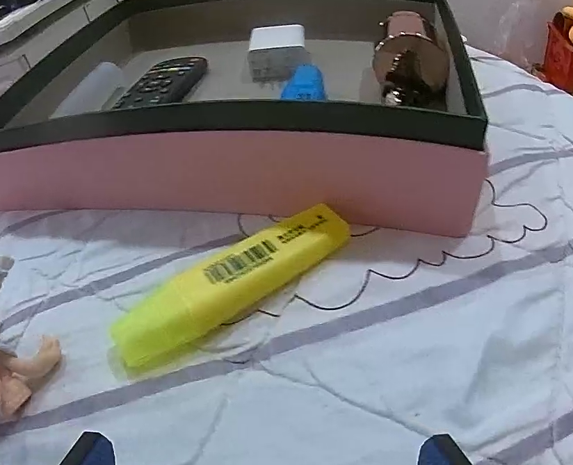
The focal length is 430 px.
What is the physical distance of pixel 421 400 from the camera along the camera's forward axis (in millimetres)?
128

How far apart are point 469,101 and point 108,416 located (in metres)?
0.190

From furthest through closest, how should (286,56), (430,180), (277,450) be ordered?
(286,56) > (430,180) > (277,450)

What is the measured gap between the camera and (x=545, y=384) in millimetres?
125

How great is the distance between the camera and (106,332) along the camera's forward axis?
6.36 inches

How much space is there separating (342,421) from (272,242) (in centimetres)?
7.3

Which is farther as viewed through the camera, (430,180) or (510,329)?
(430,180)

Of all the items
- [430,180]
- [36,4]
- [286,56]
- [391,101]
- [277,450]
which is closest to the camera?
[277,450]

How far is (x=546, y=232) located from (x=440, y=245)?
0.182 feet

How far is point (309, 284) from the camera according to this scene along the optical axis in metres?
0.166

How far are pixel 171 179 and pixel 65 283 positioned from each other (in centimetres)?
7.0

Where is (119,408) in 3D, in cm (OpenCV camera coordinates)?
(-6.0, 6.2, 13.7)

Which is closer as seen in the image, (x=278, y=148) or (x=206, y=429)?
(x=206, y=429)

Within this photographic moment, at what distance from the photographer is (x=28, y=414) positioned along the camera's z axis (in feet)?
0.447

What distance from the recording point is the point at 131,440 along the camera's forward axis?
12.8cm

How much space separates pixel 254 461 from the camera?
0.119m

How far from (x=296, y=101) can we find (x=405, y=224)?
0.230 feet

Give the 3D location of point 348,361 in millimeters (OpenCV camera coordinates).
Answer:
(22, 44, 141)

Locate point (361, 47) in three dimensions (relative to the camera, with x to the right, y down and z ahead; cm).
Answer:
(5.9, -15.0, 31.8)

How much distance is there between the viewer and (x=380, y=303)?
15.7cm

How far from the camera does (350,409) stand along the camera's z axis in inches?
5.07

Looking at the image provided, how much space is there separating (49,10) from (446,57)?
3.095 feet

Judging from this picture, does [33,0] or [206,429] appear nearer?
[206,429]
